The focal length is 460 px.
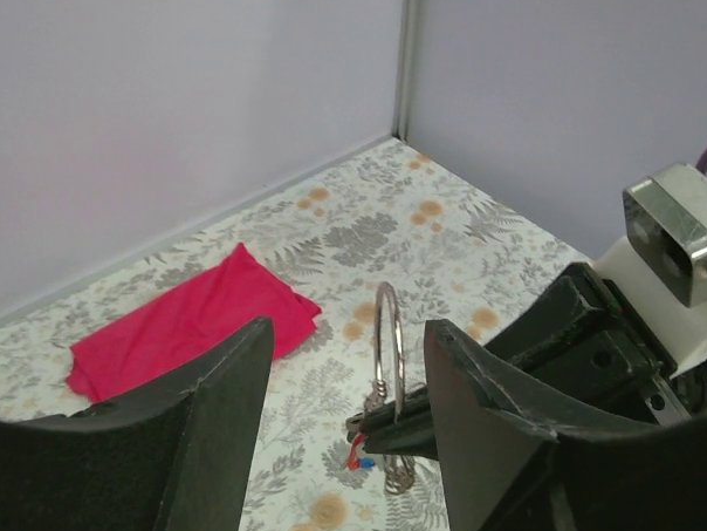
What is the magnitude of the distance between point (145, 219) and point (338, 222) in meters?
0.337

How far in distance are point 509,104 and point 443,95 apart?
0.158 meters

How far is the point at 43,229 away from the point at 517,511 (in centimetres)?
79.0

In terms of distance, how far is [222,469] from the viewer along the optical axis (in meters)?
0.096

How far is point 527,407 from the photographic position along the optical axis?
7.7 cm

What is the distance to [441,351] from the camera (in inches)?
4.80

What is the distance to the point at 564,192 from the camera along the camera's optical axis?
32.60 inches

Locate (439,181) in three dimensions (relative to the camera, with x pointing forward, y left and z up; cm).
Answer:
(93.7, -17.7, 17.3)

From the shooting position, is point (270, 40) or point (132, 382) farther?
point (270, 40)

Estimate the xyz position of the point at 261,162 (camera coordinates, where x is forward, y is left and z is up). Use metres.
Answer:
(0.880, 0.177, 0.198)

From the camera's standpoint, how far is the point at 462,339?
12.1cm

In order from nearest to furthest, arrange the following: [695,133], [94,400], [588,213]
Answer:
1. [94,400]
2. [695,133]
3. [588,213]

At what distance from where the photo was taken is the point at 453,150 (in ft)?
3.240

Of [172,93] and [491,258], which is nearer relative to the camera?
[172,93]

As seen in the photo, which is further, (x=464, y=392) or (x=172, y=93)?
(x=172, y=93)

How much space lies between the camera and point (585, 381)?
181mm

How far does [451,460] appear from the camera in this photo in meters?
0.112

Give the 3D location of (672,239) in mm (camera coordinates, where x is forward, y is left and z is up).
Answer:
(156, -111, 9)

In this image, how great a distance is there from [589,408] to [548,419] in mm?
13

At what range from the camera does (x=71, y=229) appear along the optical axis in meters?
0.709

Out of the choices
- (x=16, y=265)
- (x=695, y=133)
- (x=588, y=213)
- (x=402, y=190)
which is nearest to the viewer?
(x=695, y=133)

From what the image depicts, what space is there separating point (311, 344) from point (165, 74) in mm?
449

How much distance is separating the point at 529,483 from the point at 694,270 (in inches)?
5.19
